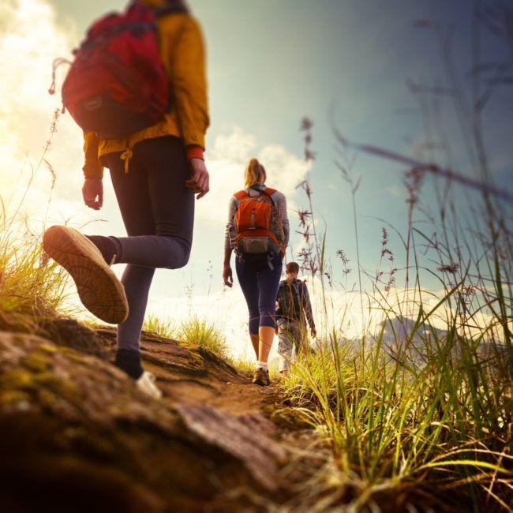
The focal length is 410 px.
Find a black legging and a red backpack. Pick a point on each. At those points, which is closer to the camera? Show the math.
Black legging: at (151, 221), depth ≈ 182.6 cm
Red backpack: at (255, 223), depth ≈ 291.0 cm
Comparison: 182.6 < 291.0
Answer: black legging
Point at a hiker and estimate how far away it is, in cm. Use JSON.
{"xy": [257, 256], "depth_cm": 291.4}
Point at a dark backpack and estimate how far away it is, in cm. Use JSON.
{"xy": [289, 301], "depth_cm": 456.8}
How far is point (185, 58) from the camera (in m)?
1.585
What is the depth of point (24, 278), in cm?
215.1
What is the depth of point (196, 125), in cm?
168.8
